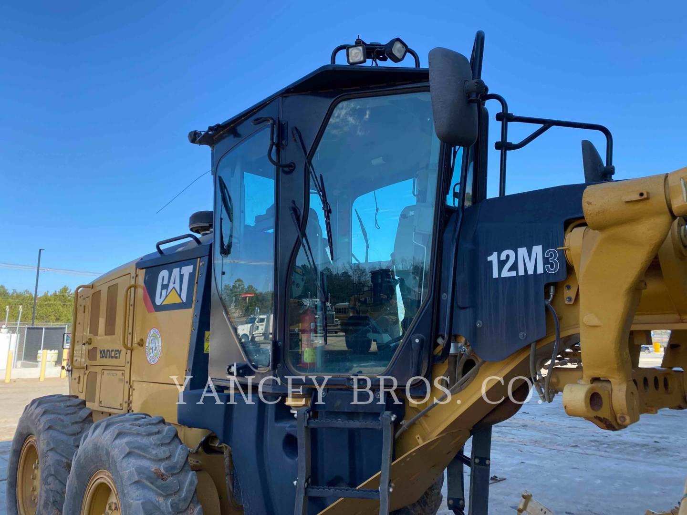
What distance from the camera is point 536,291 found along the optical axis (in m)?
2.33

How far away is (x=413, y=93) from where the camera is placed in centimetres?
276

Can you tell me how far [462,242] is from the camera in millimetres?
2615

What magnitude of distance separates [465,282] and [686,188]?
997mm

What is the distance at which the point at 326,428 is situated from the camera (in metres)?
2.74

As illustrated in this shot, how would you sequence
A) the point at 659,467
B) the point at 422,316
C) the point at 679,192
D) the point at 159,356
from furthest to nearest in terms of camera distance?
the point at 659,467, the point at 159,356, the point at 422,316, the point at 679,192

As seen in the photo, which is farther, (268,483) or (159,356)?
(159,356)

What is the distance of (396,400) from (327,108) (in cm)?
149

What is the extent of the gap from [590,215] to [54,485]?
4014mm

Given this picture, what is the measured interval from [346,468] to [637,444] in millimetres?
7392

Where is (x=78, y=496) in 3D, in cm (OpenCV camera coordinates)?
(-154, 140, 329)

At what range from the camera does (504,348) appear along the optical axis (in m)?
2.40

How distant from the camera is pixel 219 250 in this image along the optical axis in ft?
11.3

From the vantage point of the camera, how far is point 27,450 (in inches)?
184

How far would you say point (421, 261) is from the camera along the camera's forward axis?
8.80 ft

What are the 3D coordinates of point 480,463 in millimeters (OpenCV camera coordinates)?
(772, 1163, 3188)

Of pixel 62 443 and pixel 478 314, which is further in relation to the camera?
pixel 62 443

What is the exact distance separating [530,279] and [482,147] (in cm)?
99

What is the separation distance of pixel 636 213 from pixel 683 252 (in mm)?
316

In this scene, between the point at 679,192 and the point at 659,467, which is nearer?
the point at 679,192

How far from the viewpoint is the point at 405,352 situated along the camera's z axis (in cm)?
261

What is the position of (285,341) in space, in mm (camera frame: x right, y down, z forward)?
(-295, 429, 2877)

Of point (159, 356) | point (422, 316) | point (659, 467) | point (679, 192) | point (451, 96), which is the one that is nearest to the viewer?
point (679, 192)
